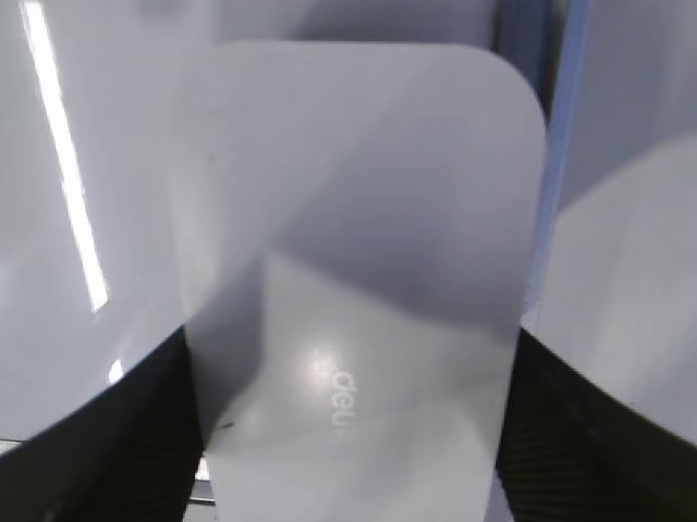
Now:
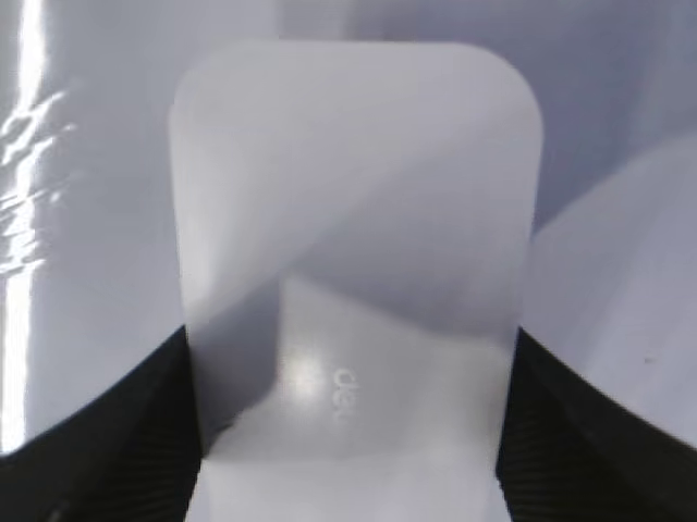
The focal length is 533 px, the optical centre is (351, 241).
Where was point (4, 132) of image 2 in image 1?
out of view
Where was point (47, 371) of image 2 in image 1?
out of view
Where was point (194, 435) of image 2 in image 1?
on the gripper
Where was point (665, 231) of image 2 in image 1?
out of view
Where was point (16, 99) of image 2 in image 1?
out of view
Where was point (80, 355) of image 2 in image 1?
out of view
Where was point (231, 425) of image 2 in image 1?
moved
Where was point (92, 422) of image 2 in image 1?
on the gripper
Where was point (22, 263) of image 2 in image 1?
out of view
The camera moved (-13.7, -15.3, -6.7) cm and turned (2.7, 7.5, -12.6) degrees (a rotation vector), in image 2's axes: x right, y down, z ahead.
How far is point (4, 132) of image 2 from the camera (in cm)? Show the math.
Same point in image 1: out of view, so can't triangulate
Estimated depth: about 14.5 cm
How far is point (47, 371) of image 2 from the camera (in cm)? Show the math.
Same point in image 1: out of view, so can't triangulate
Estimated depth: about 17.4 cm
